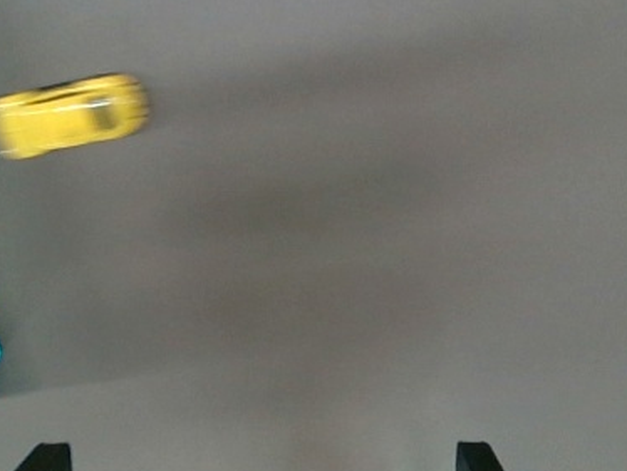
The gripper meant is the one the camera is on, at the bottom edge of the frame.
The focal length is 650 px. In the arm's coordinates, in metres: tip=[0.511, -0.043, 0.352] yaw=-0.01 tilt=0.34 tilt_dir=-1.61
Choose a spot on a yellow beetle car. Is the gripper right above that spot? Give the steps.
Yellow beetle car: pixel (103, 108)
Spot straight below the gripper: (294, 98)
Error right in the picture ~ -0.141 m
Error up in the picture ~ -0.003 m
Picture right, in the arm's axes = (cos(yaw), sin(yaw)) = (cos(-0.01), sin(-0.01)) = (1.000, -0.010)
Picture up, in the arm's axes = (-sin(yaw), cos(yaw)) = (0.010, 1.000)
Move = error right * picture right + error up * picture up = -0.141 * (1.000, -0.010) + (-0.003) * (0.010, 1.000) = (-0.141, -0.002) m
Target = tip + move = (0.511, -0.043) + (-0.141, -0.002) = (0.370, -0.045) m
Distance to move = sqrt((-0.141)**2 + (-0.002)**2) = 0.141 m
Lined up (within 0.02 m)? 0.141 >= 0.02, so no
